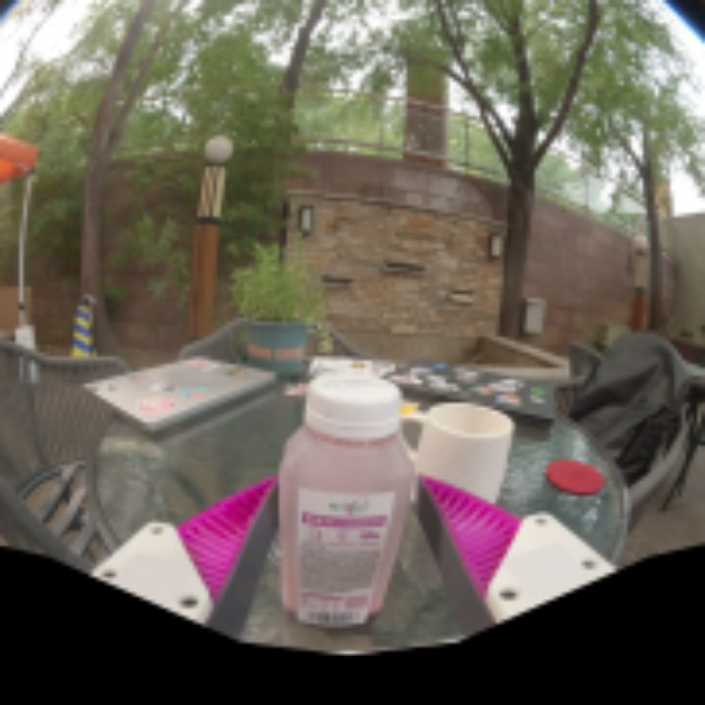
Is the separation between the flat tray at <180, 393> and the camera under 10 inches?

No.

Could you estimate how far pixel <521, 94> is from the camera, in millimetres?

About 2907 millimetres.

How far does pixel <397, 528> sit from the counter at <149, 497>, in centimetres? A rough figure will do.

About 26 centimetres.

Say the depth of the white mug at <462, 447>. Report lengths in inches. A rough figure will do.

About 11 inches.

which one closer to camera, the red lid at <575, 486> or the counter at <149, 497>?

The counter.

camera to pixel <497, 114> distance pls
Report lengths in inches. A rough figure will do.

About 119 inches.

